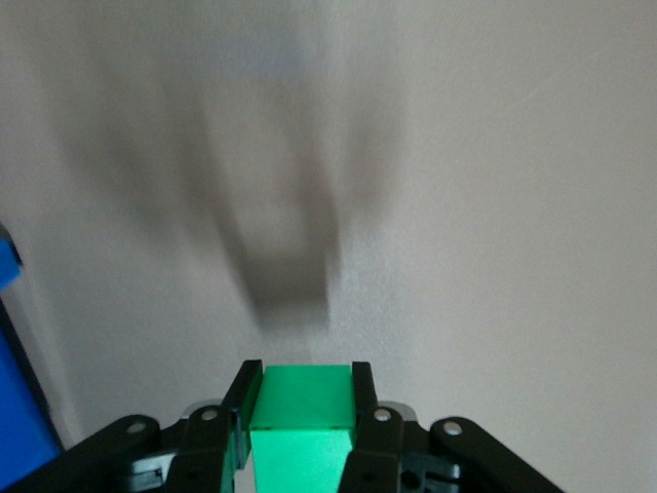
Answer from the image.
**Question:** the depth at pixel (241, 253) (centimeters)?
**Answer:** It's roughly 18.3cm from the lens.

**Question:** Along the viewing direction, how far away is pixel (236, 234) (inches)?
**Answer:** Estimated at 7.1in.

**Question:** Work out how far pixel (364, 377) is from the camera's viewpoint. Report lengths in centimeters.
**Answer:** Approximately 14.4cm.

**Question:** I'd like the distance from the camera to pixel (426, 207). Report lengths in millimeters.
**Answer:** Roughly 179mm from the viewpoint.

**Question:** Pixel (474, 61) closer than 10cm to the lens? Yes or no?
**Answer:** No

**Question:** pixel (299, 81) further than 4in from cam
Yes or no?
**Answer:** Yes

